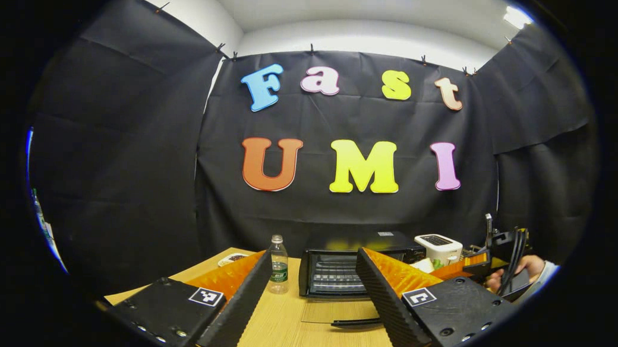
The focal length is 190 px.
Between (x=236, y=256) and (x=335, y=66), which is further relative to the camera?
(x=335, y=66)

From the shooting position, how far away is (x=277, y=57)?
1008 mm

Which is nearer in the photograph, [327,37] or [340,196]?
[340,196]

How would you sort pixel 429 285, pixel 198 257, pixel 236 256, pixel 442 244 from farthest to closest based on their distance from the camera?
pixel 198 257
pixel 236 256
pixel 442 244
pixel 429 285

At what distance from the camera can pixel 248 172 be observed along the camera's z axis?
0.898 m

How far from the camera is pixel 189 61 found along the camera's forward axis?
2.273 feet

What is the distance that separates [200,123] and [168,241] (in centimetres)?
69.7

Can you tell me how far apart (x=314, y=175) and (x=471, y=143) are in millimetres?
899

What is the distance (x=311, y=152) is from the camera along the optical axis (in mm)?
892

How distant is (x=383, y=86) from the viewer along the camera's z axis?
0.934m

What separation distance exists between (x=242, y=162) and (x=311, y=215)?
44.6cm

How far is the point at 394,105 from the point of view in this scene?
2.972 ft

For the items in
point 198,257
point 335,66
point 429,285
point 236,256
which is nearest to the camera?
point 429,285

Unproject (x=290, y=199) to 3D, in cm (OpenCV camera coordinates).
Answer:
(-8.3, 13.6, 86.1)

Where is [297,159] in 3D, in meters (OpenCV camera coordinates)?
(-0.055, -0.076, 0.891)

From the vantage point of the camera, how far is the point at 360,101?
0.920m

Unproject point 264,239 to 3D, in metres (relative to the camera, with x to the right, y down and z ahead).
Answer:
(-0.217, 0.359, 0.847)

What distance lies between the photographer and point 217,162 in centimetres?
89.5

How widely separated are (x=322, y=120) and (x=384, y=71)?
566mm

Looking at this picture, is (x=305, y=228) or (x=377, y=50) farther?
(x=377, y=50)

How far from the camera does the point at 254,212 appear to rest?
0.867 m

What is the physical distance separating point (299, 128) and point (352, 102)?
319mm

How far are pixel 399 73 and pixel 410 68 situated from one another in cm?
12.9
